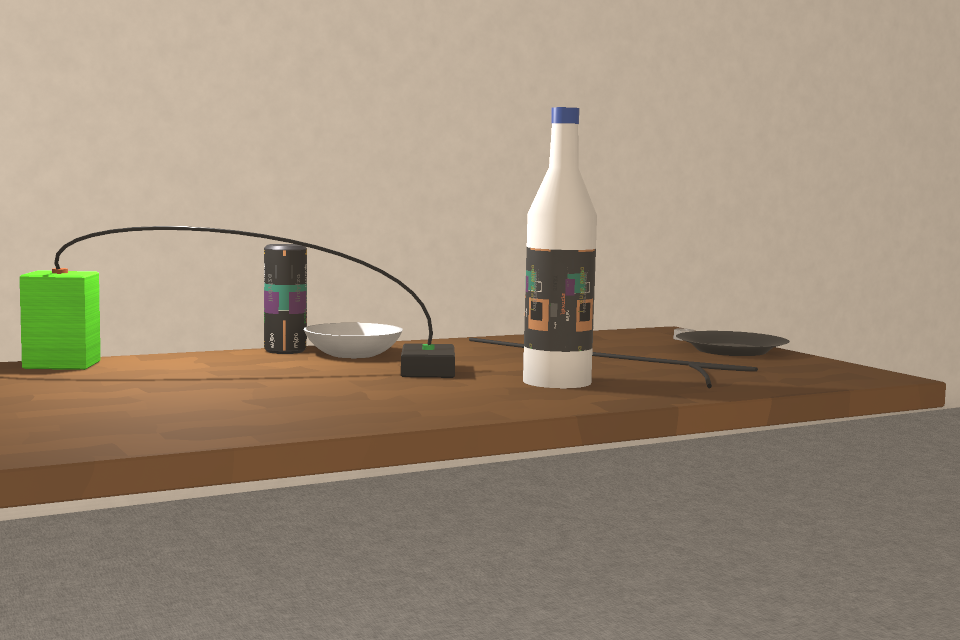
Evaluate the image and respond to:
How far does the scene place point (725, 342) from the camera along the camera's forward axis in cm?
162.4

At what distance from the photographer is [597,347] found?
1.585 metres

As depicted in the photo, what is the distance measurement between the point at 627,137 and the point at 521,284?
68.8cm

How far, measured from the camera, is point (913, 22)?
5005 mm

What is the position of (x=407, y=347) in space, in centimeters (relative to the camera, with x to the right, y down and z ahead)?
(-8.4, 3.2, 137.7)

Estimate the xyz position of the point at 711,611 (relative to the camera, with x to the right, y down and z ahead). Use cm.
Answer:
(55.5, 69.9, 284.1)

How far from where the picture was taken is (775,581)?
3.061m

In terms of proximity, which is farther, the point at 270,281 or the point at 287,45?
the point at 287,45

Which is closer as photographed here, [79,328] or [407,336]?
[79,328]

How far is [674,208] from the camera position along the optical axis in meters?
4.497

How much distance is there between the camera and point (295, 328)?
1.468 m

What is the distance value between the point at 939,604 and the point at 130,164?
251.5 cm

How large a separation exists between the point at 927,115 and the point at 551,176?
432.4 cm

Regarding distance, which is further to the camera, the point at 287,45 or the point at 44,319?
the point at 287,45

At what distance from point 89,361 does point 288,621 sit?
152.3 cm

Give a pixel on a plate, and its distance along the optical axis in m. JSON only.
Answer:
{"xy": [732, 340], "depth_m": 1.627}

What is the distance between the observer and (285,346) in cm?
146.6

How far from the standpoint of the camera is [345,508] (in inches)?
142.73
